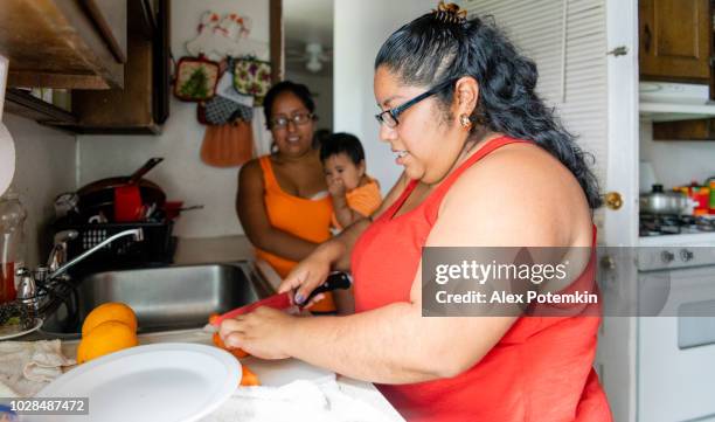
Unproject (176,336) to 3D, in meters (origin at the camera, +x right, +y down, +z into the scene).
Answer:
(-0.38, 0.26, 1.03)

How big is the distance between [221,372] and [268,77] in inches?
83.8

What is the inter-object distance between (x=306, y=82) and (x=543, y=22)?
5.03 metres

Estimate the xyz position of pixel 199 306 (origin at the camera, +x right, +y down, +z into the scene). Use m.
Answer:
(-0.54, 0.33, 1.70)

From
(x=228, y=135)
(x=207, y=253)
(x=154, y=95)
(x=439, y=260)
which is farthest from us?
(x=228, y=135)

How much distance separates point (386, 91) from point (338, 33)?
203 centimetres

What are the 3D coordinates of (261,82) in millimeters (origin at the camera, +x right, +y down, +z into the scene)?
(-508, -677, 2613)

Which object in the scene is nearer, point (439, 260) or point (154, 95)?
point (439, 260)

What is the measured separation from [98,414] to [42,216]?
114cm

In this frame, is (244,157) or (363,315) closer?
(363,315)

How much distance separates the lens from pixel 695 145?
2.98 m

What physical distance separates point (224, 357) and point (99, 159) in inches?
79.0

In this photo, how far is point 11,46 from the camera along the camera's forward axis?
2.20ft

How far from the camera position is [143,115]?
1729 mm

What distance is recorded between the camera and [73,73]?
835 millimetres

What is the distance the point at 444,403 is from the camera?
0.87 metres

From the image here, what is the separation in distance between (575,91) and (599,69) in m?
0.13

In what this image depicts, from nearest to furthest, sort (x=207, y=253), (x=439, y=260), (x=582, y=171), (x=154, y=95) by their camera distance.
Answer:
(x=439, y=260) → (x=582, y=171) → (x=154, y=95) → (x=207, y=253)

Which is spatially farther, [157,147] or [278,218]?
[157,147]

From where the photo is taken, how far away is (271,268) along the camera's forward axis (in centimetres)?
182

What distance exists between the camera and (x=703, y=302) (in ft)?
7.16

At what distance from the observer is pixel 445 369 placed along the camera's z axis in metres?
0.71

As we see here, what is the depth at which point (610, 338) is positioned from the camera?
79.1 inches
